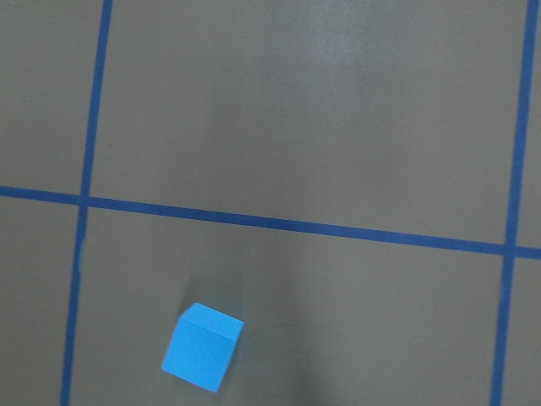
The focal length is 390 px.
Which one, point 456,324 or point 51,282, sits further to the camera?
point 51,282

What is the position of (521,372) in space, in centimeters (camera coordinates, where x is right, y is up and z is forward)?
(22.6, -15.4, 34.9)

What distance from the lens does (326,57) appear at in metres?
0.365

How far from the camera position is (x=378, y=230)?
360 millimetres

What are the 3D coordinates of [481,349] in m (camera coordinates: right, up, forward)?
(0.191, -0.134, 0.352)

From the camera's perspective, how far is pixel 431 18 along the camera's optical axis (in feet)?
1.171

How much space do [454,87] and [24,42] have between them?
42.1cm

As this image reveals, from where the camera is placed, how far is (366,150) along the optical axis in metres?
0.361

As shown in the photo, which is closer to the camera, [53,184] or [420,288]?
[420,288]

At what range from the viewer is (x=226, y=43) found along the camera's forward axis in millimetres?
373

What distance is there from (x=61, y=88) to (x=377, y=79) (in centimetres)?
30.8

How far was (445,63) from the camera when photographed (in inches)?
14.00

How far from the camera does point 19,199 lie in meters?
0.389

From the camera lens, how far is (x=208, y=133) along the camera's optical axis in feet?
1.227

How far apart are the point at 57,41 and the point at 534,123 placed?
46.0cm

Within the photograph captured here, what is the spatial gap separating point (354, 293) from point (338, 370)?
0.073 metres

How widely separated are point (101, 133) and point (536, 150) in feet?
1.332

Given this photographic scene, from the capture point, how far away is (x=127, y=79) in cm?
38.1

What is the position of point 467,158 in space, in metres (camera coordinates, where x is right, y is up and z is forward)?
(0.179, 0.039, 0.354)

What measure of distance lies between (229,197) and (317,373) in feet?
0.605
